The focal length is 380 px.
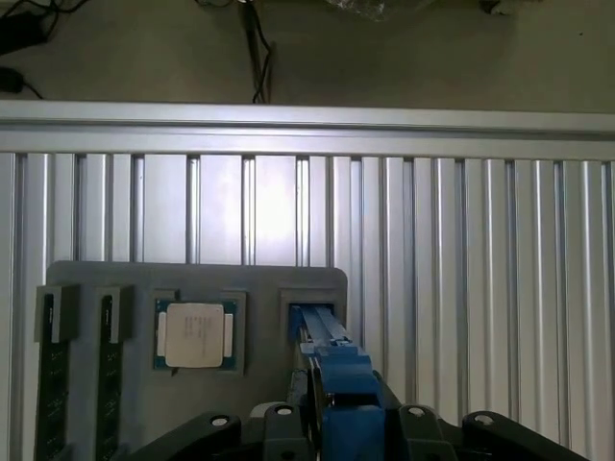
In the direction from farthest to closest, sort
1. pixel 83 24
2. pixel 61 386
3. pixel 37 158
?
pixel 83 24, pixel 37 158, pixel 61 386

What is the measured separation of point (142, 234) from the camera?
0.275m

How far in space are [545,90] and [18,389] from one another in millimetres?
1472

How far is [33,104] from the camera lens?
0.874ft

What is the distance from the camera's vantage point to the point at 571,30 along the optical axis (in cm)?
122.5

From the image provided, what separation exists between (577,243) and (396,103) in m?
0.959

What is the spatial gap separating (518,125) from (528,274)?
11.8 centimetres

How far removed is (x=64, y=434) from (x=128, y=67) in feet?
3.663

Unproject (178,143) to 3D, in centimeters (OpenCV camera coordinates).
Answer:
(-9.4, -6.7, 27.7)

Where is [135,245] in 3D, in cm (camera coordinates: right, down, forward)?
(-12.5, 0.8, 27.6)

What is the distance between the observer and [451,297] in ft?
0.954

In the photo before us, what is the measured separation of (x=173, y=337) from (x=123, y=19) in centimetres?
119.7

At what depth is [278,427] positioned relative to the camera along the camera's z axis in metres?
0.089

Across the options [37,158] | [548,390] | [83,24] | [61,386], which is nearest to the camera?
[61,386]

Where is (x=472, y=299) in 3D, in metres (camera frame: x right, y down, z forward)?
(0.128, 0.050, 0.292)

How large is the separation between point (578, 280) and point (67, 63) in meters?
1.317

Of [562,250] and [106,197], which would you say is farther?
[562,250]

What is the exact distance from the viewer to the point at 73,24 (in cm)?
109.0

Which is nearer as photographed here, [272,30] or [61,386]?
[61,386]

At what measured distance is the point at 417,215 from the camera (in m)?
0.291

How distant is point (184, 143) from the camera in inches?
10.92

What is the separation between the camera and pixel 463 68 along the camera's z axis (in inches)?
46.79

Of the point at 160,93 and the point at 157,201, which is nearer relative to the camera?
the point at 157,201
